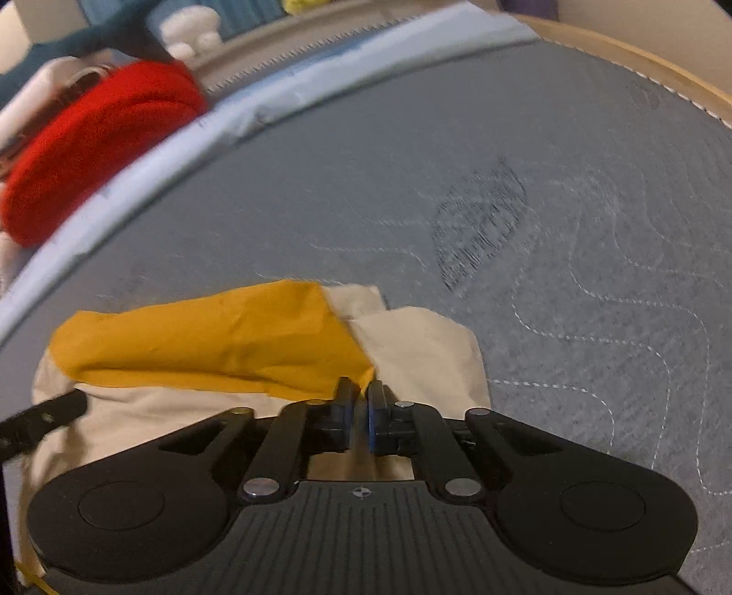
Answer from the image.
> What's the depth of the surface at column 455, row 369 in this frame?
About 145mm
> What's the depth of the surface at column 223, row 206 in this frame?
About 355mm
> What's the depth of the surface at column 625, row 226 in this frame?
About 185mm
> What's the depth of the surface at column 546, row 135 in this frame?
About 273mm
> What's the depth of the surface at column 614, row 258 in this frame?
About 174mm
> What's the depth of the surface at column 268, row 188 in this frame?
About 342mm
